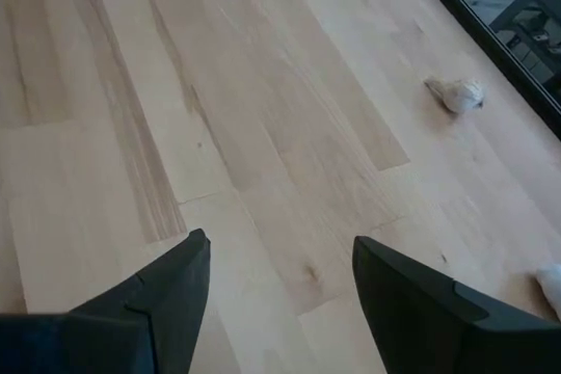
For the jaws to point directly at the whitish garlic bulb at (458, 94), the camera frame direction is up.
The axial distance from the jaws to the whitish garlic bulb at (458, 94) is 30 centimetres.
To be in line with the whitish garlic bulb at (458, 94), the fingertips should slide 22 centimetres to the right.
